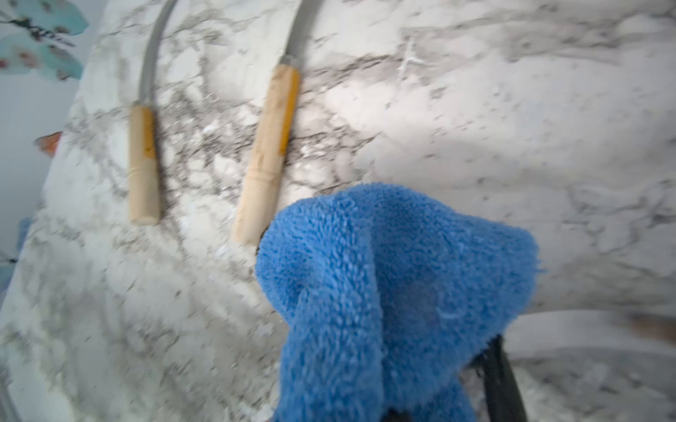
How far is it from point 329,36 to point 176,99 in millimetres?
186

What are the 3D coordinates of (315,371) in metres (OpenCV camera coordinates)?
(-0.006, 0.035, 0.054)

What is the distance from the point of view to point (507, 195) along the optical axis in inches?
4.86

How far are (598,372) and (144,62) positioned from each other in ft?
1.52

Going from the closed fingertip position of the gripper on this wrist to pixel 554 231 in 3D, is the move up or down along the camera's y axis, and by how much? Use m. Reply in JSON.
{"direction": "up", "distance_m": 0.041}

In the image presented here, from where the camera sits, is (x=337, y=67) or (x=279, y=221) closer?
(x=279, y=221)

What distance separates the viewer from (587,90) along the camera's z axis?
0.383ft

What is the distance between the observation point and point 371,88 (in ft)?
0.54

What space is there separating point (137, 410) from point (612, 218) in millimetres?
362

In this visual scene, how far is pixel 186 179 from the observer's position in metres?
0.23

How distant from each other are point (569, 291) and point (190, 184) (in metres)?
0.28

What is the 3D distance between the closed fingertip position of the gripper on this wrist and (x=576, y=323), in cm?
10.7

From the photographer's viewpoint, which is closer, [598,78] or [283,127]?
[598,78]

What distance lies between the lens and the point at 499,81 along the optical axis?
13.3 cm

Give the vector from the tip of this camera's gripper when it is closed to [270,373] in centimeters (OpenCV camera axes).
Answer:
(-4.8, 5.5, 6.8)

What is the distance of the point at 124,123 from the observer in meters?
0.30

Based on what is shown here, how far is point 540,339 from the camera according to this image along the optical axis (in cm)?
11.0

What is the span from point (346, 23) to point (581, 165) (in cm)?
17.3

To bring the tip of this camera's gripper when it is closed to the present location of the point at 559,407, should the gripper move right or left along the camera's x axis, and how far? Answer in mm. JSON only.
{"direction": "right", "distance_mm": 97}

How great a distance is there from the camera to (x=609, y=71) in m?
0.11

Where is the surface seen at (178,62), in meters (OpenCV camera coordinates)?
(-0.183, -0.157, 0.268)

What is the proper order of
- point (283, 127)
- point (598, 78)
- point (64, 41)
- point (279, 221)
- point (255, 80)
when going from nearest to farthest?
point (279, 221) < point (598, 78) < point (283, 127) < point (255, 80) < point (64, 41)

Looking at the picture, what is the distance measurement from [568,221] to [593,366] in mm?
59

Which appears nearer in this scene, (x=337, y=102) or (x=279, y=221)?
(x=279, y=221)

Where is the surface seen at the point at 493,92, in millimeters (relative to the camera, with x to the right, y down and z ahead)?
(87, -62, 134)

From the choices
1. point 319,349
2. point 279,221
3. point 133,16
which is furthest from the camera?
point 133,16

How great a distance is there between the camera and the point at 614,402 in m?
0.10
